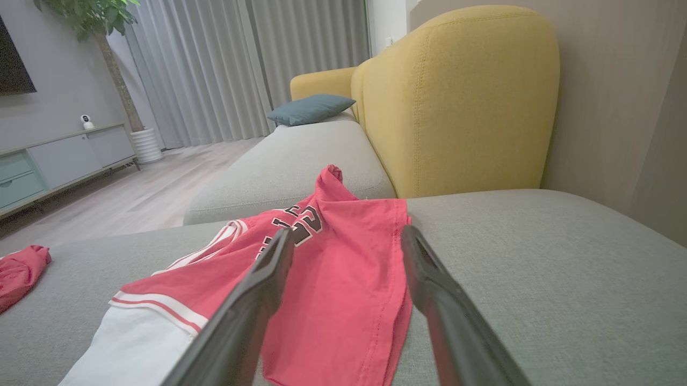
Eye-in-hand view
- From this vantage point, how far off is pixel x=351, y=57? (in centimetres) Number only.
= 350.0
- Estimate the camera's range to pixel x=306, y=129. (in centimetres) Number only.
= 142.6
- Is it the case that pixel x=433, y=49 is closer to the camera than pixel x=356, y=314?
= No
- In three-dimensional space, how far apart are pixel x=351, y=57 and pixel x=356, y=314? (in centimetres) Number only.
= 375.3
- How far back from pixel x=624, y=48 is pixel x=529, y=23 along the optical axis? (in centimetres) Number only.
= 7.9
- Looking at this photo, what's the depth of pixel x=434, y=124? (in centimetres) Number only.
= 53.5
